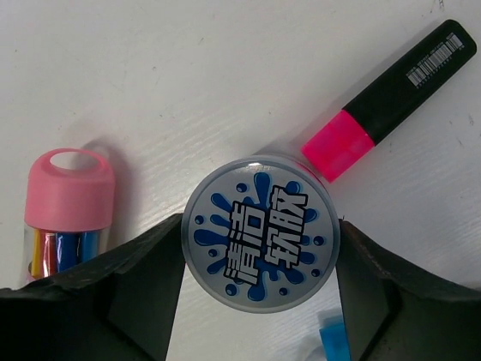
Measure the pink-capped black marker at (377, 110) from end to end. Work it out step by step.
Real size ≈ 10.3 cm
Edges: (315, 166), (465, 31)
Size in the image = √((465 − 315)² + (166 − 31)²) = 202 px
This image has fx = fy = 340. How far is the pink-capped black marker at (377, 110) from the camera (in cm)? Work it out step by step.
Distance from the camera = focal length × real size ÷ size in the image = 340 × 10.3 ÷ 202 = 17.3 cm
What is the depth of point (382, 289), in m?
0.081
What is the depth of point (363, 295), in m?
0.098
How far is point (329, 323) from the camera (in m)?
0.207
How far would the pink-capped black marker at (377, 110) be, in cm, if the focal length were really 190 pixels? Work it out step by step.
Distance from the camera = focal length × real size ÷ size in the image = 190 × 10.3 ÷ 202 = 9.7 cm
